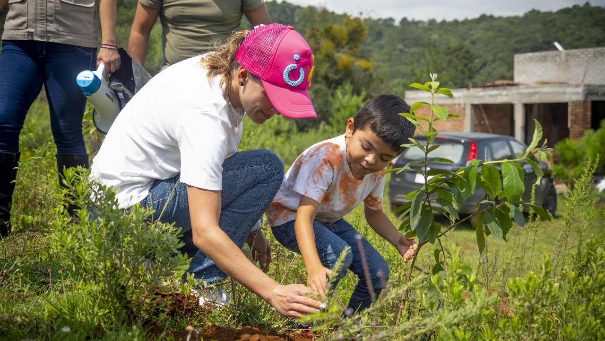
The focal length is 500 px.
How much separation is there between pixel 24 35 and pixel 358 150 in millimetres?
1955

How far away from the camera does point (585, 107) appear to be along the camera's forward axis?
66.7 ft

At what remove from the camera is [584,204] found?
2.71 m

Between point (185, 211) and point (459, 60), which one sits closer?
point (185, 211)

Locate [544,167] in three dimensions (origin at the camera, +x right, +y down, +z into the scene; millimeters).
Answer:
(4635, -59, 9586)

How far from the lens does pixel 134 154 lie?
214 cm

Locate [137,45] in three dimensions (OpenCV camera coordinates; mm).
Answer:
(-1107, -837, 3350)

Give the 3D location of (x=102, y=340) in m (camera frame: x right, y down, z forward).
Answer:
(-0.64, 0.54, 1.59)

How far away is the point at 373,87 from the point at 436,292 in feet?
86.7

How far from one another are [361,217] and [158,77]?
7.42 ft

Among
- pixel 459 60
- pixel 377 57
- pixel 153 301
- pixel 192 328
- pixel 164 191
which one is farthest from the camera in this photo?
pixel 459 60

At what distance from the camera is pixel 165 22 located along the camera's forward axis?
11.3 feet

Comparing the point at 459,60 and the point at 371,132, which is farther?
the point at 459,60

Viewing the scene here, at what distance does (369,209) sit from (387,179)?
31.1 feet

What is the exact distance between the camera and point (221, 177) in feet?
6.07

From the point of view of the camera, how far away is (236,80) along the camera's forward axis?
206cm

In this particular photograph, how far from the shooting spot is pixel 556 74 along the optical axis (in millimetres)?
31375

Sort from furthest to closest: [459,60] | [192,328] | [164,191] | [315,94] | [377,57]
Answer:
[459,60], [377,57], [315,94], [164,191], [192,328]

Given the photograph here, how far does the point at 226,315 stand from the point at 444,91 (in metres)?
1.30

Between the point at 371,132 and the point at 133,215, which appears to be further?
the point at 371,132

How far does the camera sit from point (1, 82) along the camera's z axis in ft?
8.71

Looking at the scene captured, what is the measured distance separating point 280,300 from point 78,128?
196cm

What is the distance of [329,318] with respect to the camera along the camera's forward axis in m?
1.57
